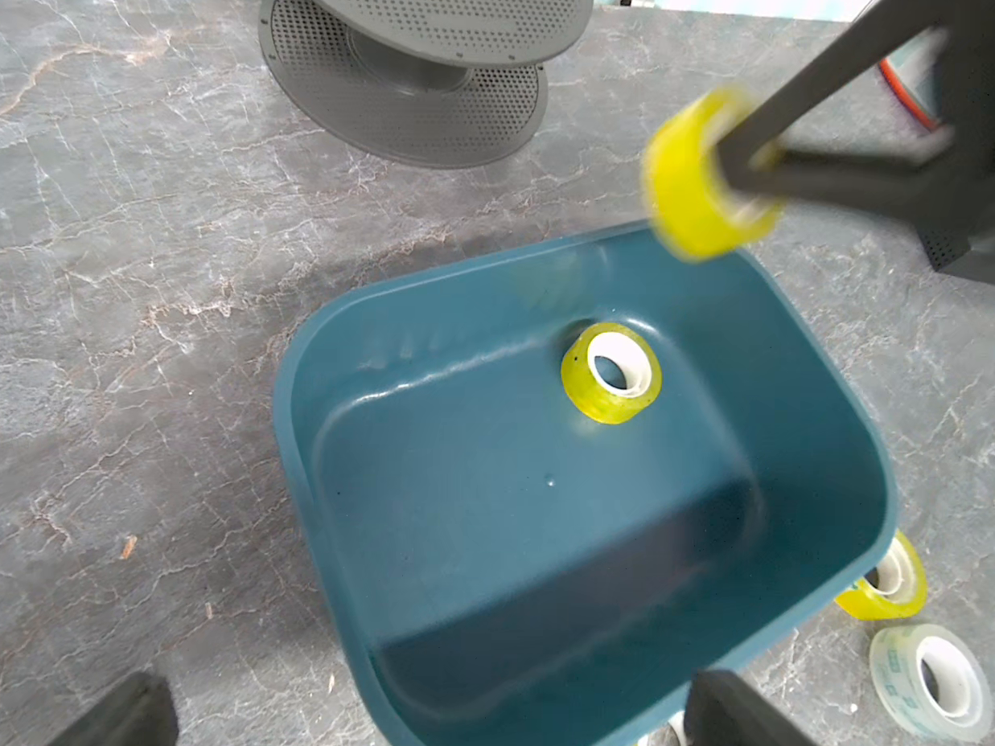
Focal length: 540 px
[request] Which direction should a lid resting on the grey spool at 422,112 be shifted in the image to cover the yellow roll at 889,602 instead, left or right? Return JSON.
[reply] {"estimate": "right"}
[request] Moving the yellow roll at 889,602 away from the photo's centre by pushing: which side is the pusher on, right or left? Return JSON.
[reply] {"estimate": "left"}
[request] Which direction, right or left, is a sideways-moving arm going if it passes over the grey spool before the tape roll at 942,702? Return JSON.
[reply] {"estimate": "right"}
